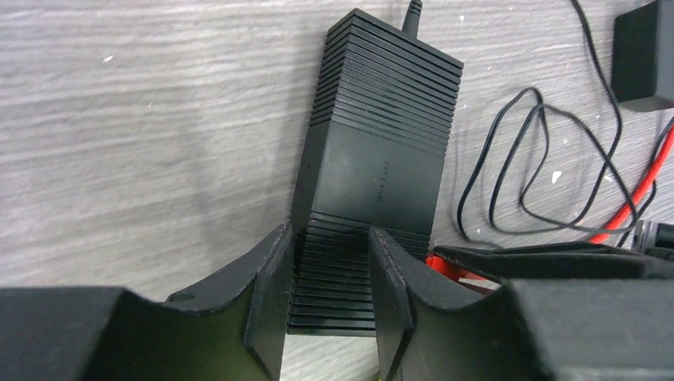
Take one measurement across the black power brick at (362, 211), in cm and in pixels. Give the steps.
Actual span ≈ 13.8 cm
Opposite edges: (339, 334), (397, 29)
Apparent span = √((397 − 339)² + (334 − 29)²) = 310 px
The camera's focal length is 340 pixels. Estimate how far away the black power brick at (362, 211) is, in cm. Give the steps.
Distance from the camera = focal length × actual span / apparent span = 340 × 13.8 / 310 = 15.1 cm
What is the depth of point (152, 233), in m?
0.141
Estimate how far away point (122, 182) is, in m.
0.136
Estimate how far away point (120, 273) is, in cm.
13.6
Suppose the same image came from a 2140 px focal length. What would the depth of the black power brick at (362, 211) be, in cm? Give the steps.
Distance from the camera = focal length × actual span / apparent span = 2140 × 13.8 / 310 = 95.3 cm
